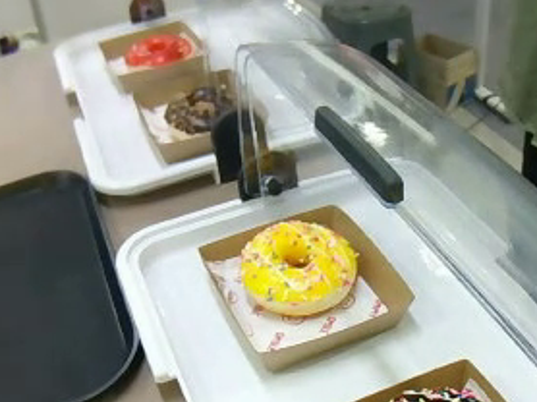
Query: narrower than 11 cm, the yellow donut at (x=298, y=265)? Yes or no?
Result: yes
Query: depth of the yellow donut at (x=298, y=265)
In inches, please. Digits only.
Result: 22.4
